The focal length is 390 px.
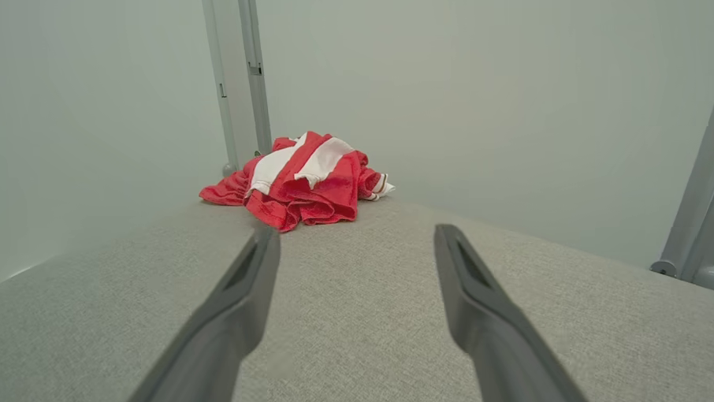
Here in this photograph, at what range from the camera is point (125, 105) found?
0.84 meters

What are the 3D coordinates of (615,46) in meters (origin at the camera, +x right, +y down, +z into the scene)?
(0.382, -0.228, 0.581)

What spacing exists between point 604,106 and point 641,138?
0.234 feet

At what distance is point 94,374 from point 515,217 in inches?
27.80

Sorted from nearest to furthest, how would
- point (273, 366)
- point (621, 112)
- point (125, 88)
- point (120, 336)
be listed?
point (273, 366), point (120, 336), point (621, 112), point (125, 88)

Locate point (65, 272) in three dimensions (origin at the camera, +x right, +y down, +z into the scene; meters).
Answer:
(-0.326, 0.080, 0.417)

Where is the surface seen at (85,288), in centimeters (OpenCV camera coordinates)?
(-27.9, 9.0, 38.5)

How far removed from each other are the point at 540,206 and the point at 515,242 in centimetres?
33.0

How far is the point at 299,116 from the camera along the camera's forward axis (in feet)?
3.42

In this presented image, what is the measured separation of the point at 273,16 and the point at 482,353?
3.467ft

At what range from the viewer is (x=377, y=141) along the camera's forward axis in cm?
91.1

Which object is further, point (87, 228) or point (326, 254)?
point (87, 228)

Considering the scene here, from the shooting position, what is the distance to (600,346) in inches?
11.23

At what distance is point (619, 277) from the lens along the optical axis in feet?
1.24

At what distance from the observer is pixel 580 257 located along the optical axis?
1.363 ft

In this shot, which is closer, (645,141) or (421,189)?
(645,141)

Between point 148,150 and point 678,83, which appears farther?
point 148,150

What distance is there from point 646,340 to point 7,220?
997 millimetres

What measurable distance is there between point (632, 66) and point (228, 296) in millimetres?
690

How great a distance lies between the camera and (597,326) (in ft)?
1.00

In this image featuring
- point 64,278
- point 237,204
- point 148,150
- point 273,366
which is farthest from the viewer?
point 148,150

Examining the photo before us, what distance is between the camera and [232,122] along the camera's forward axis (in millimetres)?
1072

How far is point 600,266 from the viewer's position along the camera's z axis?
1.303ft
